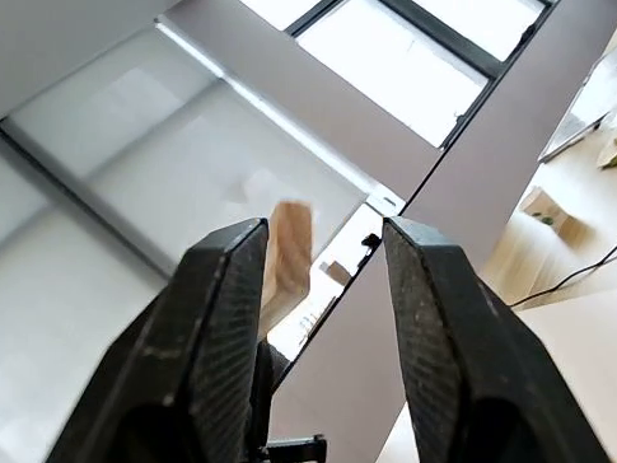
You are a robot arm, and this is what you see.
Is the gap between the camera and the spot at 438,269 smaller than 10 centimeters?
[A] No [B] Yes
B
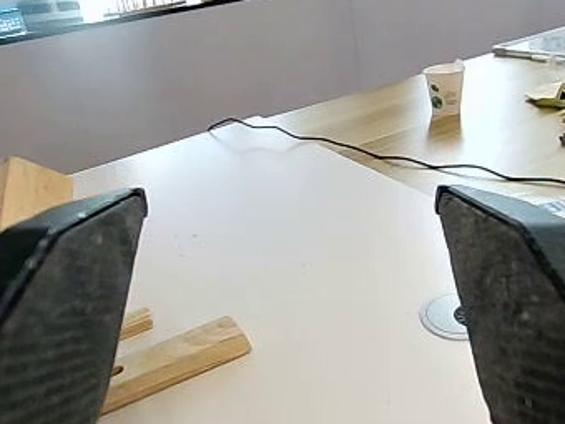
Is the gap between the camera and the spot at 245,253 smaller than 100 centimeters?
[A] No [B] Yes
B
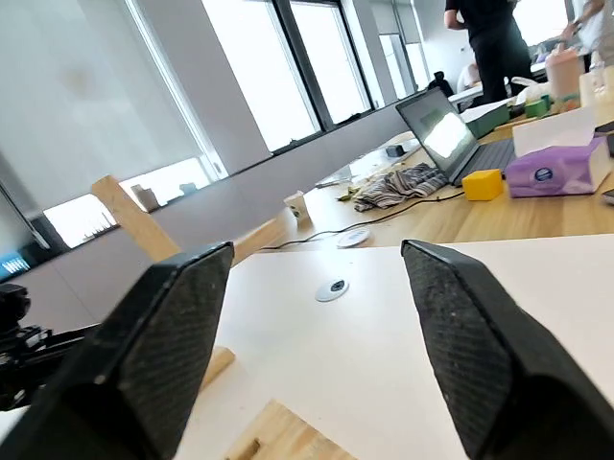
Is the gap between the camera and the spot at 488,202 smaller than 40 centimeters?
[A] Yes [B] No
B
